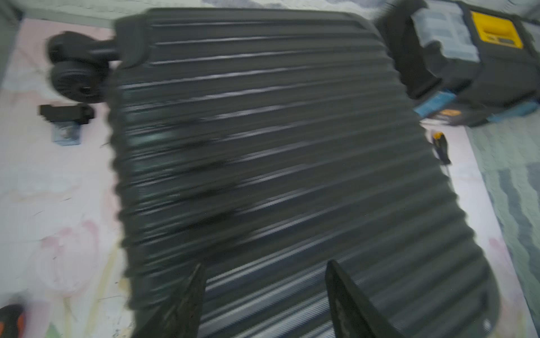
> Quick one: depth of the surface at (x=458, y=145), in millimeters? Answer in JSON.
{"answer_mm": 550}
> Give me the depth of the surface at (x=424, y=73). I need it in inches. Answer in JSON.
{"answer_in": 13.9}
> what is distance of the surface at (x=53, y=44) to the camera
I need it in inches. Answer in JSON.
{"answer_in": 7.2}
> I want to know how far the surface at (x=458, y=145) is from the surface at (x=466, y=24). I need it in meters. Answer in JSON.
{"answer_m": 0.310}
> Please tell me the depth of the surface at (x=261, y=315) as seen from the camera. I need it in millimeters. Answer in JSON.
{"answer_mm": 150}
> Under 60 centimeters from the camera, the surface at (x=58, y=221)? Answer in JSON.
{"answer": true}
